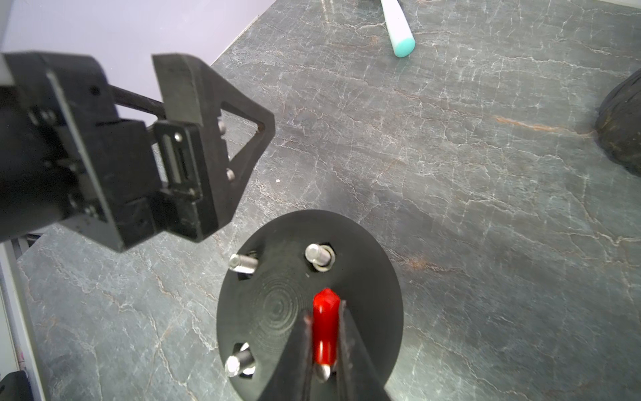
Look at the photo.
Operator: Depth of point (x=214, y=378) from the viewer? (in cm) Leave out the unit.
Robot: 20.5
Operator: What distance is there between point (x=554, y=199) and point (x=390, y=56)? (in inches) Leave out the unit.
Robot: 8.8
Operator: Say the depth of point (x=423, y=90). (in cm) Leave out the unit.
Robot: 26.0
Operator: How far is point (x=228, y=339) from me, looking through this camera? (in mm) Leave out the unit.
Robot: 110
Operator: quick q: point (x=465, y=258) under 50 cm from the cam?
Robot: Yes
